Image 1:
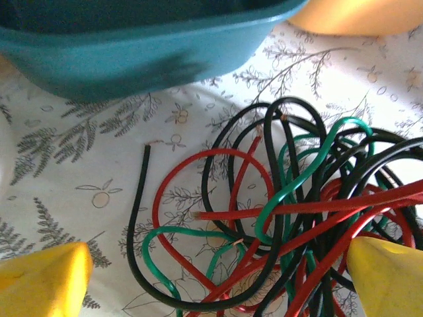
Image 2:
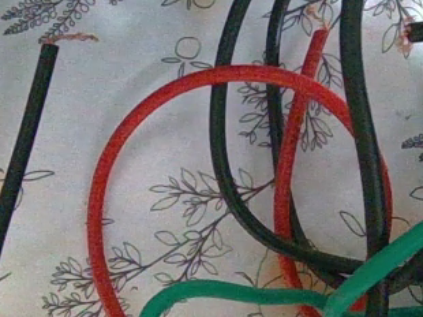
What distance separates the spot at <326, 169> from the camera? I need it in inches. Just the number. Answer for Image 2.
4.8
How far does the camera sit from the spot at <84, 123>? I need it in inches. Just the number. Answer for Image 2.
4.7
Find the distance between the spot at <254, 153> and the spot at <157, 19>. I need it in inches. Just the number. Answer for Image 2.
1.5
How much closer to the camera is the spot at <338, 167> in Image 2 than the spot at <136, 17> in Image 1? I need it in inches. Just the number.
1.5
